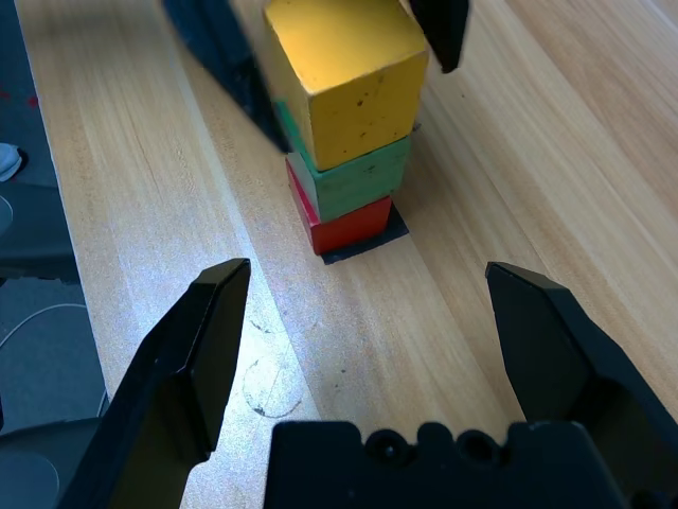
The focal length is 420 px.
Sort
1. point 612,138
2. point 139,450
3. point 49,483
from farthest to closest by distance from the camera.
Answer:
point 49,483 > point 612,138 > point 139,450

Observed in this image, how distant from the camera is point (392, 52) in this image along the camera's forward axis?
0.396 ft

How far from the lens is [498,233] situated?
22.5 centimetres

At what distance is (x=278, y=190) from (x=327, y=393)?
0.369 feet

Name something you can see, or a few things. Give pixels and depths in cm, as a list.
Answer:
- red block (355, 224): 20.1 cm
- green block (355, 179): 16.2 cm
- yellow block (344, 64): 11.9 cm

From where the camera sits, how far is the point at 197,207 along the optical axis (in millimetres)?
233

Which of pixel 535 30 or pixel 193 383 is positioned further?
pixel 535 30

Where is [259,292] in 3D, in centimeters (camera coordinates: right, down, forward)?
(-3.9, 2.0, 21.5)

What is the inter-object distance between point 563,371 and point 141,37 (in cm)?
30.9

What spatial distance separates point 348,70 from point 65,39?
0.259 metres

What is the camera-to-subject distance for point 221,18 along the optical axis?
10.6 centimetres

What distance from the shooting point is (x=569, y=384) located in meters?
0.085

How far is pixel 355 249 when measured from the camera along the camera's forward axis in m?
0.223

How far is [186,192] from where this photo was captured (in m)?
0.236

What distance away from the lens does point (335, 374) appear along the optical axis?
200 millimetres

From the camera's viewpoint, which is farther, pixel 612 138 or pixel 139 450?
pixel 612 138

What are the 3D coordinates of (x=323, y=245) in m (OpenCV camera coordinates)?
(-0.005, -0.004, 0.211)

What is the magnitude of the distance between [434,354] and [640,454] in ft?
0.436
